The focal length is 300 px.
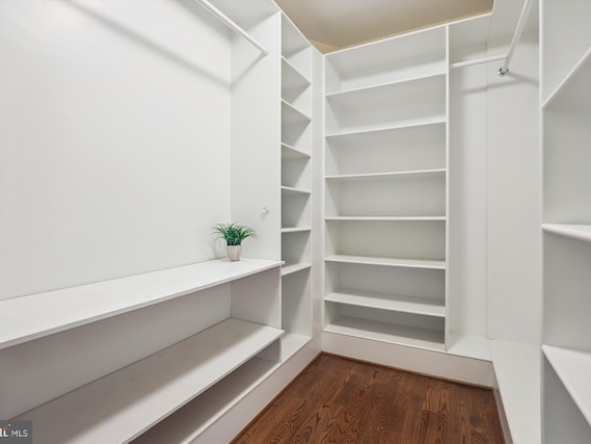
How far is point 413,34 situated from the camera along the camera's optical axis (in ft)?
6.96

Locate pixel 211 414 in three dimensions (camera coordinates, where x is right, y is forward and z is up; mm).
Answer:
(-399, 1393, -910)

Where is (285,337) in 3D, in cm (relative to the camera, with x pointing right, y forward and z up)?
(-8, 226, -88)

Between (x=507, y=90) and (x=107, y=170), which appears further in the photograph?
(x=507, y=90)

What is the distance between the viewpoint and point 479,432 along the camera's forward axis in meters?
1.58

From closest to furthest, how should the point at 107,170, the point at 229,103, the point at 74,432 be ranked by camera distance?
1. the point at 74,432
2. the point at 107,170
3. the point at 229,103

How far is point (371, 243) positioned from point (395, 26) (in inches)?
73.8

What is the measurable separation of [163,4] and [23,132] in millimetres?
1034

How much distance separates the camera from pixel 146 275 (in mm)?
1454

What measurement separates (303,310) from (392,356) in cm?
73

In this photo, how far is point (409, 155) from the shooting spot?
2.50 metres

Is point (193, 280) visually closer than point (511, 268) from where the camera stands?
Yes

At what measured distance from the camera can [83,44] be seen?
1243mm

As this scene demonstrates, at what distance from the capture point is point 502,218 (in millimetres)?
2249

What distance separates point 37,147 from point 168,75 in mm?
780

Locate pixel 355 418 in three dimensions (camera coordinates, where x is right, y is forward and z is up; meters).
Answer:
(0.34, 1.67, -1.11)

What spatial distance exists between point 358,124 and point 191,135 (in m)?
1.57

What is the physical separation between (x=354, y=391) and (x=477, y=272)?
52.1 inches

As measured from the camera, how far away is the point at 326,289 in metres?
2.51

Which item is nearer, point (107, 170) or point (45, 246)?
point (45, 246)

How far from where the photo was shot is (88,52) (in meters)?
1.26

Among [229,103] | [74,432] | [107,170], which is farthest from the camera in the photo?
[229,103]

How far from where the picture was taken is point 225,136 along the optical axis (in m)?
2.01
